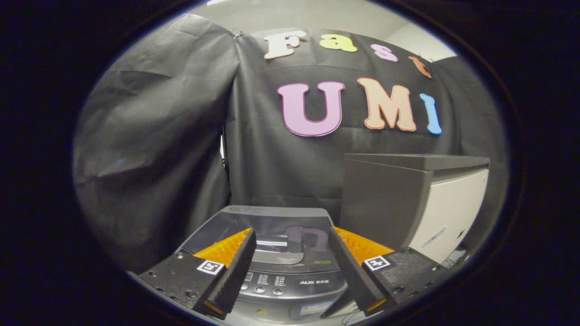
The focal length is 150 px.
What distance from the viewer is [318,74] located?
56.0 centimetres

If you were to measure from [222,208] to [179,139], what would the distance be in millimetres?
360

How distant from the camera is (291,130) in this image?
2.120 ft

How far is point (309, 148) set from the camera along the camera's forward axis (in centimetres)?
64.9

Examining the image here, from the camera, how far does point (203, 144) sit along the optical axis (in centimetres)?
48.9

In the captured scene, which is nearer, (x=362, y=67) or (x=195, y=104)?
(x=195, y=104)

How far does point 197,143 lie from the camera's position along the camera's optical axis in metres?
0.458

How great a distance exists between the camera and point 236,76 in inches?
21.74

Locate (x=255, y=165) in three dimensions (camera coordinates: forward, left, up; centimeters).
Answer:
(66.7, 17.5, 2.1)

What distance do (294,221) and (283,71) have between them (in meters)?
0.754

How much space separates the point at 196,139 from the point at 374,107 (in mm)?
746

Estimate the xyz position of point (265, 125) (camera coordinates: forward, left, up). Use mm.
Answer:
(651, 129, 230)

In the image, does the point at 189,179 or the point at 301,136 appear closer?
the point at 189,179

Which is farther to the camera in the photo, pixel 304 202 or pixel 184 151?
pixel 304 202

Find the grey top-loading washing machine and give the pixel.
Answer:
(276,253)

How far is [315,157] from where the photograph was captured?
0.653 metres

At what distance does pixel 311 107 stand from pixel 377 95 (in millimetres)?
328

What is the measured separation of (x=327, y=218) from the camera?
15.92 inches
